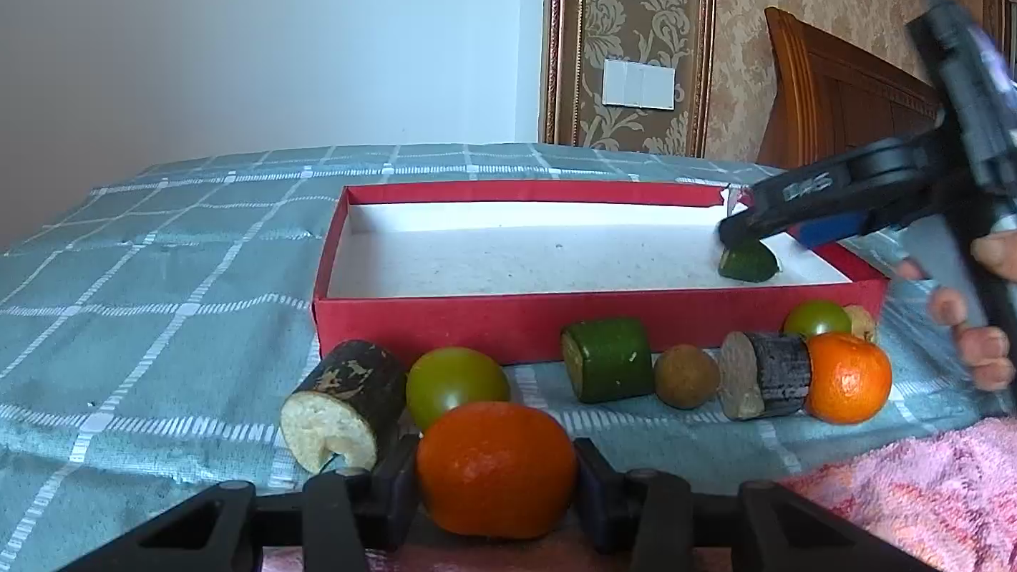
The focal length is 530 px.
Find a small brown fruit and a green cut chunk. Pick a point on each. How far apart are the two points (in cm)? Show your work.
Small brown fruit: pixel (686, 374), depth ≈ 19.3 cm
Green cut chunk: pixel (609, 359), depth ≈ 19.3 cm
Offset across the image ≈ 3.1 cm
Depth offset = 19.3 − 19.3 = 0.0 cm
Straight-line distance = √(offset across the image² + depth offset²) = √(3.1² + 0.0²) = 3.1 cm
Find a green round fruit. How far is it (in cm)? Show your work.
Position in the image: (457, 385)
Edge pixels: (405, 398), (498, 365)
Span in the image = √((498 − 405)² + (398 − 365)²) = 99 px
Actual span ≈ 3.2 cm
Depth = focal length × actual span ÷ span in the image = 530 × 3.2 ÷ 99 = 17.1 cm
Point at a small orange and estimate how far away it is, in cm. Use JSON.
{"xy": [849, 376], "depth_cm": 17.8}
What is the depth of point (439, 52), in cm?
87.0
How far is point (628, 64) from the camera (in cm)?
91.6
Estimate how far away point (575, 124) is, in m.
0.936
